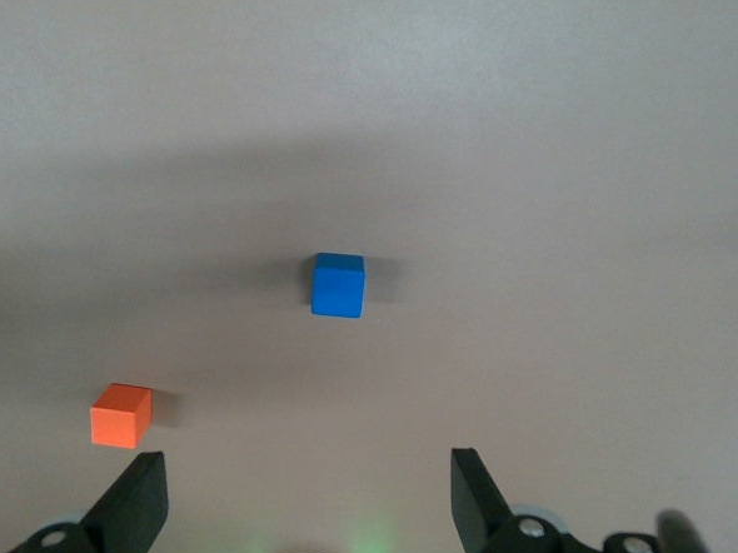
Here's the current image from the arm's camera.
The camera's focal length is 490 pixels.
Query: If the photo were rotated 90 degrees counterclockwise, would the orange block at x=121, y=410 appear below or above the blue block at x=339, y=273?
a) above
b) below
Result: b) below
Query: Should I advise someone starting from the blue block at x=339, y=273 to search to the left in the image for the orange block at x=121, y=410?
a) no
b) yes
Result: b) yes
